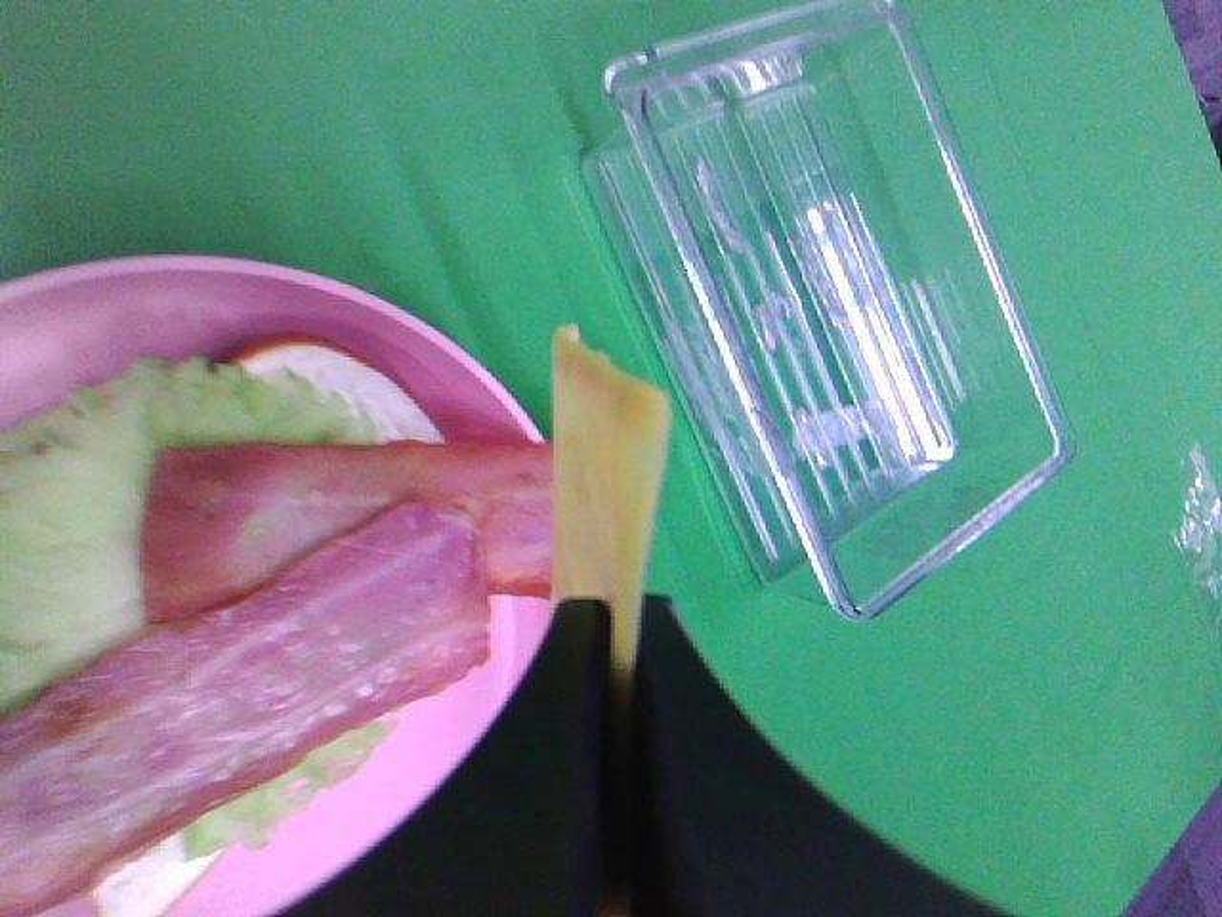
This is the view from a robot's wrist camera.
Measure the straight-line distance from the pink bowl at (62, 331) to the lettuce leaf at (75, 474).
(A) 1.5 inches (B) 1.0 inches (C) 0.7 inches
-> (A) 1.5 inches
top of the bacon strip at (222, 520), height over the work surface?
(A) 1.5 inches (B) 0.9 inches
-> (A) 1.5 inches
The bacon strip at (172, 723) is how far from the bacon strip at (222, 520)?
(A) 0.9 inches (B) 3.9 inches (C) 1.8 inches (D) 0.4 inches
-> (C) 1.8 inches
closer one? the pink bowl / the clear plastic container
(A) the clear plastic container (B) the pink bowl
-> (B) the pink bowl
